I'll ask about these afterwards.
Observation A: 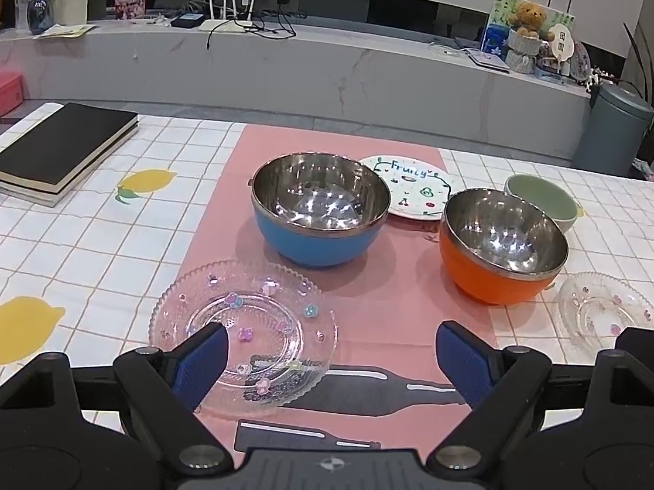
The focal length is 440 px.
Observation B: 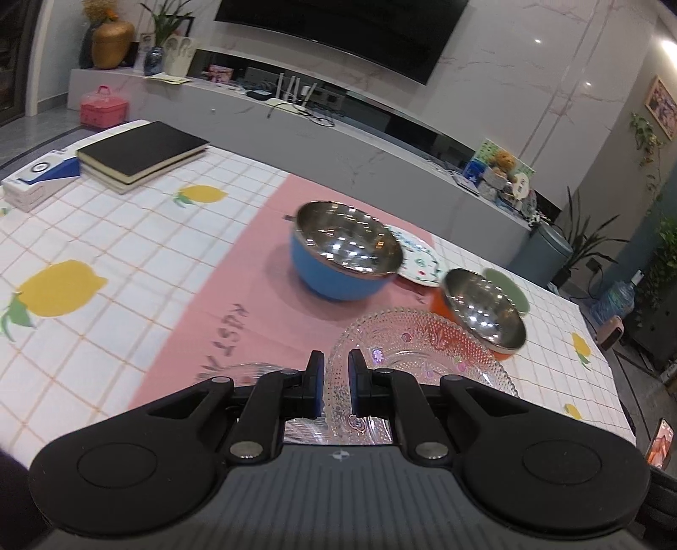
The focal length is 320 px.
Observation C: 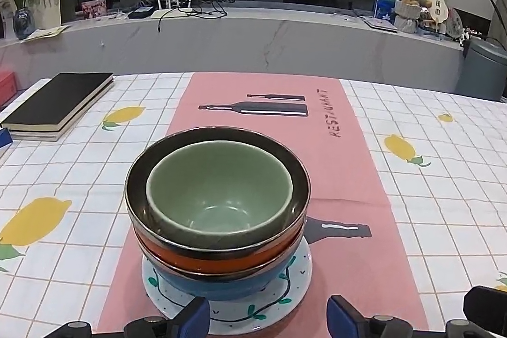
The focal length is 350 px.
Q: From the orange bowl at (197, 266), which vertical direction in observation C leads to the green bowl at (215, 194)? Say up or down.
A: up
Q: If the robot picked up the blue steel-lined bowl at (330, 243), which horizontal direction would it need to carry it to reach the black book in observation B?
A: left
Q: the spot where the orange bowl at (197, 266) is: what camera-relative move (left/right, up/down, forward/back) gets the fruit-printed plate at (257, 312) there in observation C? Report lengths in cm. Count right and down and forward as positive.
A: (-3, -5, -7)
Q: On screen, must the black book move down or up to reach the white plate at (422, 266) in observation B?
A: down
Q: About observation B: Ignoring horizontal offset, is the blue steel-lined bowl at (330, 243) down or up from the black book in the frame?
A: down
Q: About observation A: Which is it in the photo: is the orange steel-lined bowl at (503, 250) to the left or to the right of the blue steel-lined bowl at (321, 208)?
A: right
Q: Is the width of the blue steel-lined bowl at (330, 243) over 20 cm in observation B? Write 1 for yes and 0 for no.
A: 0
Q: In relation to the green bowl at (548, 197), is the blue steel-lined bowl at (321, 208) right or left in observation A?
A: left
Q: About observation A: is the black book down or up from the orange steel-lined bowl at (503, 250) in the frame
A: up
